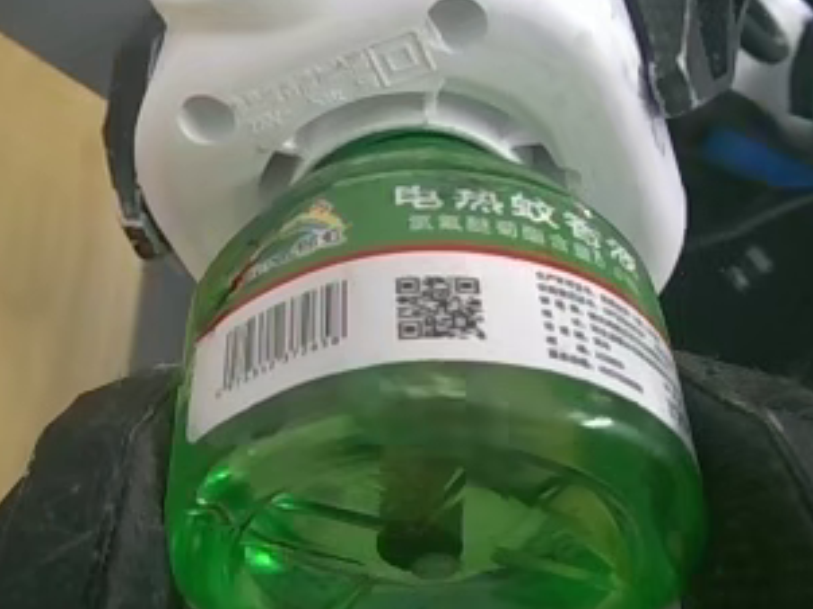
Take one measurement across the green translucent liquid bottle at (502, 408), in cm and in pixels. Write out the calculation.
Actual size ≈ 3.6 cm
Endpoints: (179, 408), (682, 408)
Size in the image = 682 - 179 = 503 px
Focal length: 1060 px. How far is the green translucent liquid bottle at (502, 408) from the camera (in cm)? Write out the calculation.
Depth = focal length * actual size / size in the image = 1060 * 3.6 / 503 = 7.6 cm
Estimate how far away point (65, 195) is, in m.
0.541
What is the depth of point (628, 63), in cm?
10.2
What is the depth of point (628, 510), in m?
0.074
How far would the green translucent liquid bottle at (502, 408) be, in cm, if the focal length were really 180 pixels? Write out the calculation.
Depth = focal length * actual size / size in the image = 180 * 3.6 / 503 = 1.3 cm
